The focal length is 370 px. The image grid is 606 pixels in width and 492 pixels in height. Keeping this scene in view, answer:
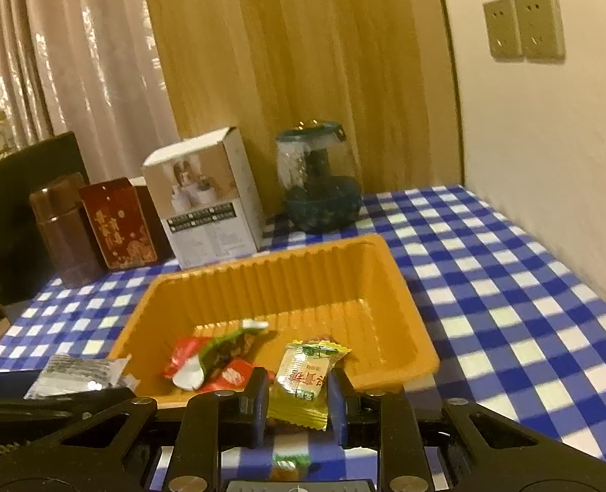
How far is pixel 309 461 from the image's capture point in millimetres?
239

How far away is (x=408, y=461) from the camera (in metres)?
0.06

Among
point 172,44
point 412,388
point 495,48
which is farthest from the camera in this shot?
point 172,44

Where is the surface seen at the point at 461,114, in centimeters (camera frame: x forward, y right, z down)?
(63.3, 29.3, -25.3)

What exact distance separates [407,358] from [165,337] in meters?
0.26

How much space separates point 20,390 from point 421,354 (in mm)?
264

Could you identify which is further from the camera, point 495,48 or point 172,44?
point 172,44

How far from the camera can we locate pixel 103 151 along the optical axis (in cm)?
144.8

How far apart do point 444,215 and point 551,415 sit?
1.290 ft

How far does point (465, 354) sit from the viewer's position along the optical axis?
31.0 cm

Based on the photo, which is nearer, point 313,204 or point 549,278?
point 549,278

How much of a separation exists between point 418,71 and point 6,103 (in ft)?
5.74

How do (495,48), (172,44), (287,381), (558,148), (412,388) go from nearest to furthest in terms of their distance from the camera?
1. (287,381)
2. (412,388)
3. (558,148)
4. (495,48)
5. (172,44)

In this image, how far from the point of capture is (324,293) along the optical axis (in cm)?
41.7

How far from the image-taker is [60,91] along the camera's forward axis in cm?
129.4

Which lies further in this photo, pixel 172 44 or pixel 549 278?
pixel 172 44

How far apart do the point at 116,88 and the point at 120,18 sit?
1.018 ft

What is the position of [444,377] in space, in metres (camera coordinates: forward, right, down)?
(0.291, 0.121, 0.110)

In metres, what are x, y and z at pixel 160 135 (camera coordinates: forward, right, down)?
(1.464, -0.591, -0.477)

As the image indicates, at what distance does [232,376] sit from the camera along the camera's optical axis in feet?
1.01

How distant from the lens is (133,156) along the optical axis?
1.47 metres

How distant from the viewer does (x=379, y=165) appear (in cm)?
67.3

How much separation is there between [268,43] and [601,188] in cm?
53.2
